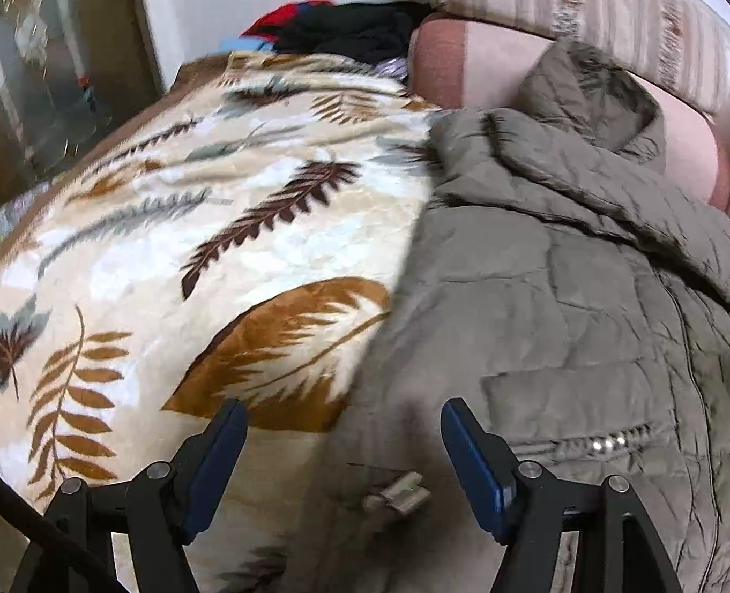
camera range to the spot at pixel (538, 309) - 0.19 metres
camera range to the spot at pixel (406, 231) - 0.27 metres
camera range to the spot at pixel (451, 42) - 0.46 metres
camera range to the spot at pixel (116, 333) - 0.19 metres
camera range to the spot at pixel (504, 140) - 0.25 metres
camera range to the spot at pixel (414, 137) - 0.40 metres
